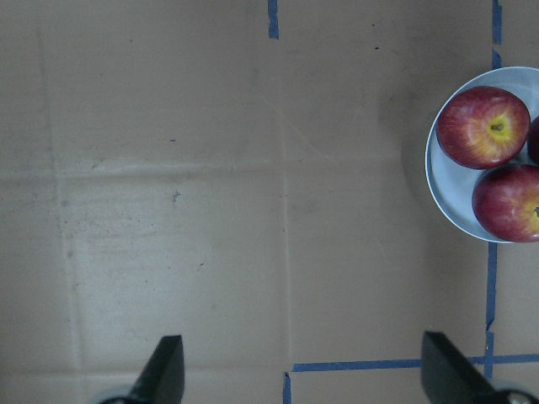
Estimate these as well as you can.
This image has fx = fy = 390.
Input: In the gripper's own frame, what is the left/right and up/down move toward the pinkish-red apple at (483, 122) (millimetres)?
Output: 178 mm to the right; 110 mm up
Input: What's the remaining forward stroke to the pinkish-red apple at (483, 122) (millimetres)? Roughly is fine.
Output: 206 mm
